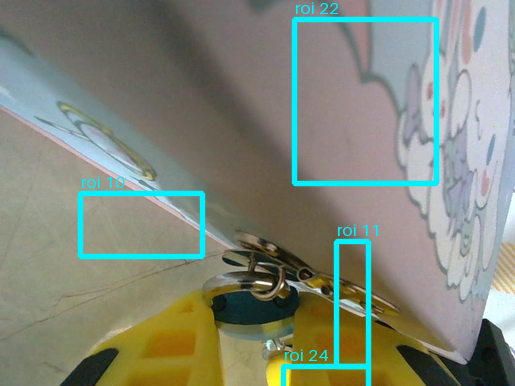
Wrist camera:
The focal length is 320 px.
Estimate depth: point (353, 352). It's 62mm away.
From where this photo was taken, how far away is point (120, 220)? 89mm.
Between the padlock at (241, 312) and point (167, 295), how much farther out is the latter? The gap is 21mm.
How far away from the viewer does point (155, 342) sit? About 69mm from the camera.
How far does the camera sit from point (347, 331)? About 70mm from the camera.
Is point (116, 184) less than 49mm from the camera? Nope
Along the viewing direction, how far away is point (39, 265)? Its depth is about 76mm.
